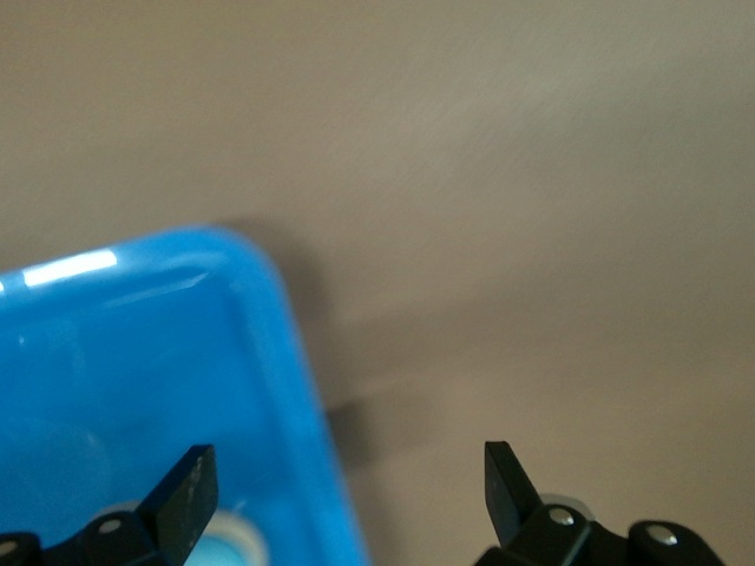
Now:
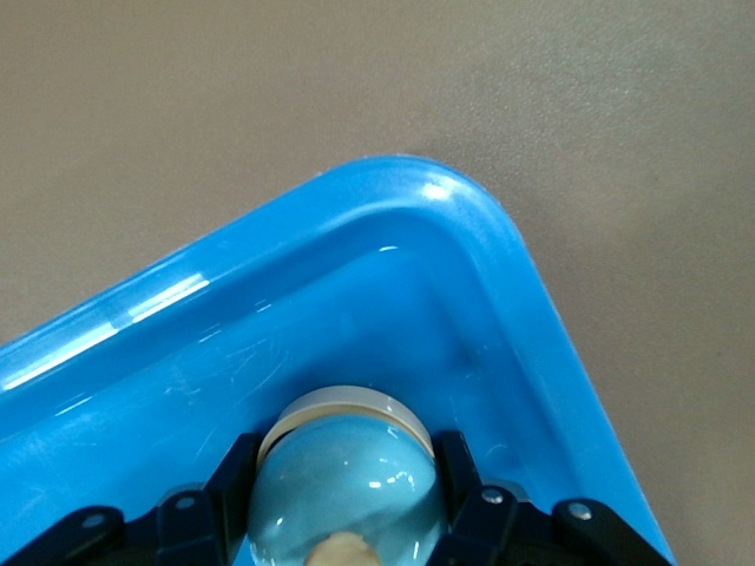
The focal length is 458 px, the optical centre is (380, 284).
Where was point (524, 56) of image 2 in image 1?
[318, 175]
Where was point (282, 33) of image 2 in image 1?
[157, 120]
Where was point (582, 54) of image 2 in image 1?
[355, 183]
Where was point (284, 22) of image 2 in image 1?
[160, 113]
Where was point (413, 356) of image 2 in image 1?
[210, 354]
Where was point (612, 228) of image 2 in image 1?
[356, 295]
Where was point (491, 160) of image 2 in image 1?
[285, 237]
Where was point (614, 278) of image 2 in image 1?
[352, 326]
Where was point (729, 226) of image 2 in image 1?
[426, 308]
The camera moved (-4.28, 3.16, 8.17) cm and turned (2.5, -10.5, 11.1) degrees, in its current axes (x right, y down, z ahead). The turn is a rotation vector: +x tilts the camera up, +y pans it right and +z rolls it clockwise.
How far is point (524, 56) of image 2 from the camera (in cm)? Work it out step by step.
In image 1: (318, 175)
Lens distortion: small
Without the rotation = (318, 175) rotated by (-2.5, 10.5, -11.1) degrees = (385, 203)
Shift in y = 203 − 56 = 147 px
Pixels from centre = 203 − 284 = -81 px
Depth = (focal length × move down − pixels from centre × move ahead) / shift = (458 × 3.16 − (-81) × 8.17) / 147 = (1447.28 − (-661.77)) / 147 = 2109.05 / 147 = 14.3 cm
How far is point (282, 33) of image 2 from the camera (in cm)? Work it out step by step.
In image 1: (157, 120)
Lens distortion: small
Without the rotation = (157, 120) rotated by (-2.5, 10.5, -11.1) degrees = (232, 187)
Shift in y = 187 − 33 = 154 px
Pixels from centre = 187 − 284 = -97 px
Depth = (focal length × move down − pixels from centre × move ahead) / shift = (458 × 3.16 − (-97) × 8.17) / 154 = (1447.28 − (-792.49)) / 154 = 2239.77 / 154 = 14.5 cm
